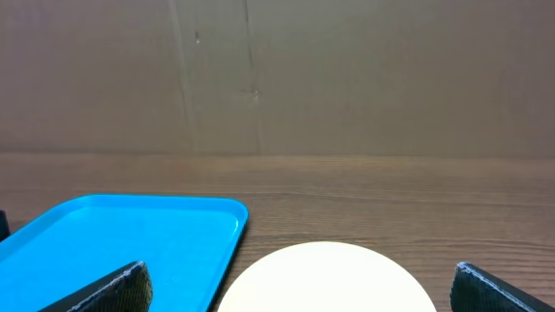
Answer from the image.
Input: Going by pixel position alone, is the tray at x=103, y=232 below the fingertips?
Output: no
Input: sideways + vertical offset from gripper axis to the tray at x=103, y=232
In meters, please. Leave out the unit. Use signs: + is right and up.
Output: (-0.273, -0.193)
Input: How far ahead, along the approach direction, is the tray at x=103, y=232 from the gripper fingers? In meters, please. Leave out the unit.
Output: 0.278
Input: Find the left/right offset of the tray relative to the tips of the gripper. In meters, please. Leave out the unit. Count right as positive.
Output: -0.273
